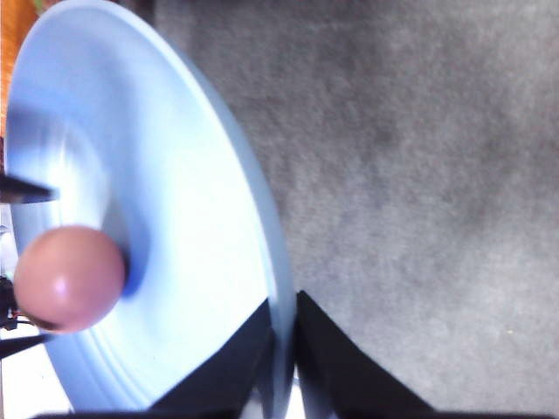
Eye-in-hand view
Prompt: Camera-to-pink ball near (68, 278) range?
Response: About 6.6 in.

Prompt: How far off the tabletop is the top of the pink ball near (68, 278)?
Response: About 4.4 in.

